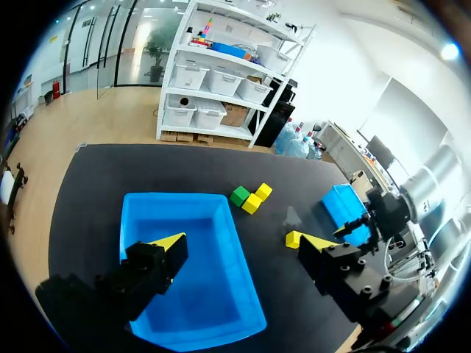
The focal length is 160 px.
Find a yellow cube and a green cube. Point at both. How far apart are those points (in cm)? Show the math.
Yellow cube: at (252, 202), depth ≈ 33.5 cm
Green cube: at (241, 194), depth ≈ 33.9 cm
Difference in the image plane ≈ 3.1 cm
Depth difference = 33.9 − 33.5 = 0.4 cm
Distance = √(difference in the image plane² + depth difference²) = √(3.1² + 0.4²) = 3.1 cm
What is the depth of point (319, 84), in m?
2.01
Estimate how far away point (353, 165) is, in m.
2.54
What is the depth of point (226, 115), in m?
1.62
